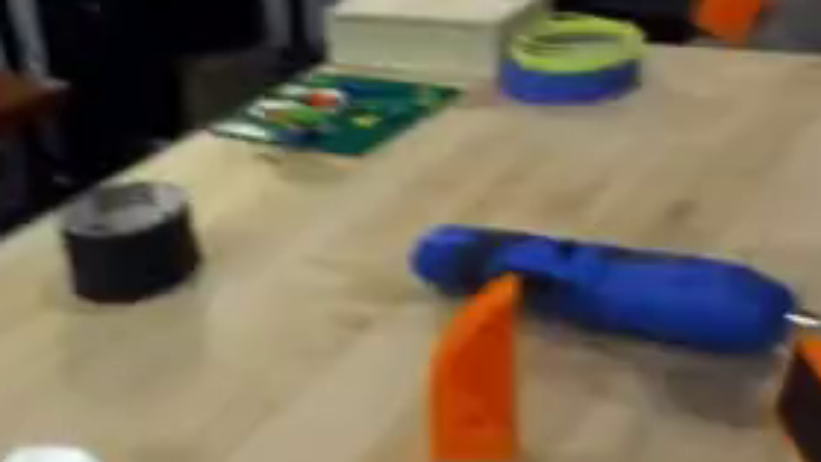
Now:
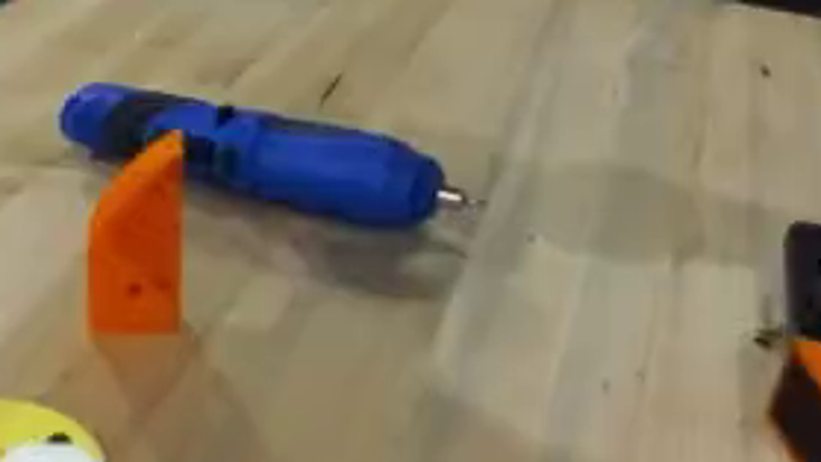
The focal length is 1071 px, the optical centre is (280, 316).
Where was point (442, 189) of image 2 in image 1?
[794, 314]
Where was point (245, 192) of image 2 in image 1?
[586, 324]
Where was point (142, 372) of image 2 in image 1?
out of view
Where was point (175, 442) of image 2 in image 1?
out of view
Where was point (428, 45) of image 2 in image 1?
[788, 159]
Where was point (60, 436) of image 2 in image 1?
out of view
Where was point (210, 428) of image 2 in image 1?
out of view
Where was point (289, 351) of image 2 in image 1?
out of view
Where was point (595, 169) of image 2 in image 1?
out of view
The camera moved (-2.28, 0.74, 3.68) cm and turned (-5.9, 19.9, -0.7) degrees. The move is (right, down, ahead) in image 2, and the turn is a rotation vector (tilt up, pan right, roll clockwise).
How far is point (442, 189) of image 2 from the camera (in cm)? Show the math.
Same point in image 1: (794, 314)
Lens distortion: small
With the camera's turn undone = (794, 314) rotated by (5.9, -19.9, 0.7) degrees = (389, 211)
Parallax in x = 389 - 442 = -53 px
Pixels from centre = 389 - 280 = 109 px
Depth = (focal length · move right - pixels from centre · move ahead) / parallax = (1071 · (-2.28) - 109 · 3.68) / (-53) = (-2441.88 - 401.12) / (-53) = -2843 / (-53) = 53.6 cm
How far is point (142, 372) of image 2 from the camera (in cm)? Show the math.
Same point in image 1: out of view, so can't triangulate
Estimated depth ≈ 44.5 cm
